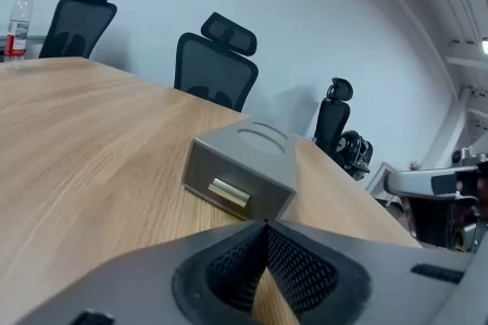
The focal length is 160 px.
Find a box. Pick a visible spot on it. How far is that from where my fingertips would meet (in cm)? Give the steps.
Where the fingertips would meet: at (272, 217), depth ≈ 11.0 cm
Box: at (241, 161), depth ≈ 16.4 cm
Forward = object depth - fingertip depth = 16.4 - 11.0 = 5.4 cm
Right of the fingertips ≈ -2.8 cm
Down from the fingertips ≈ -3.4 cm
Straight-line distance = √(forward² + right² + down²) = √(5.4² + (-2.8)² + (-3.4)²) = 7.0 cm
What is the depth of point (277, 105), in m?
1.53
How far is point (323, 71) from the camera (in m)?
1.49
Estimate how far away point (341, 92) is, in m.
1.20
